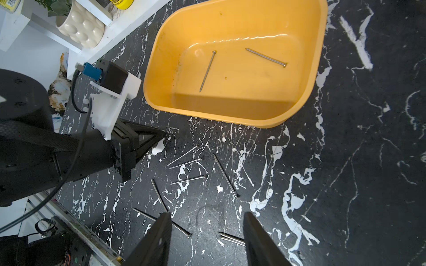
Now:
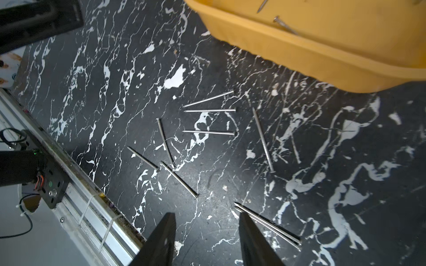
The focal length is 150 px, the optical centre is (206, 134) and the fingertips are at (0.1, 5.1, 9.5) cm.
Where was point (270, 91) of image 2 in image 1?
[221, 139]
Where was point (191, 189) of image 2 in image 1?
[185, 230]
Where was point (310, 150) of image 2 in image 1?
[257, 174]
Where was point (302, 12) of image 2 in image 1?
[226, 85]
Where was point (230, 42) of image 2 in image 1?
[188, 115]
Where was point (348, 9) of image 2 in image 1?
[251, 78]
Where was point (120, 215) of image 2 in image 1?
out of view
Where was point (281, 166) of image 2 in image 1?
[242, 192]
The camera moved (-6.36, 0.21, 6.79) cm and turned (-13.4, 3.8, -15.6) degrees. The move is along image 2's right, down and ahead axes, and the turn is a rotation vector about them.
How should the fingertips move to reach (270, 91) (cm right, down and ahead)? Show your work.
In image 1: (221, 139)
Lens distortion: small
With the camera's turn undone = (221, 139) rotated by (13.4, -3.8, 15.6) degrees = (214, 107)
Parallax in x = 214 - 270 = -56 px
Pixels from centre = 214 - 206 = 8 px
Depth = (focal length * move right - pixels from centre * move ahead) / parallax = (150 * (-6.36) - 8 * 6.79) / (-56) = (-954 - 54.32) / (-56) = -1008.32 / (-56) = 18.0 cm
Right of the camera ≈ 7.7 cm
Down from the camera ≈ -4.8 cm
From the fingertips = (right, down, depth) - fingertips = (7.7, -4.8, 18.0) - (0.1, 5.1, 9.5) = (7.6, -9.9, 8.5) cm
Between the fingers? no
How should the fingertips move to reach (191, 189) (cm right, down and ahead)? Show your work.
In image 1: (185, 230)
Lens distortion: small
With the camera's turn undone = (185, 230) rotated by (13.4, -3.8, 15.6) degrees = (159, 178)
Parallax in x = 159 - 191 = -32 px
Pixels from centre = 159 - 206 = -47 px
Depth = (focal length * move right - pixels from centre * move ahead) / parallax = (150 * (-6.36) - (-47) * 6.79) / (-32) = (-954 - (-319.13)) / (-32) = -634.87 / (-32) = 19.8 cm
Right of the camera ≈ -2.0 cm
Down from the camera ≈ 6.8 cm
From the fingertips = (right, down, depth) - fingertips = (-2.0, 6.8, 19.8) - (0.1, 5.1, 9.5) = (-2.1, 1.7, 10.3) cm
Between the fingers? no
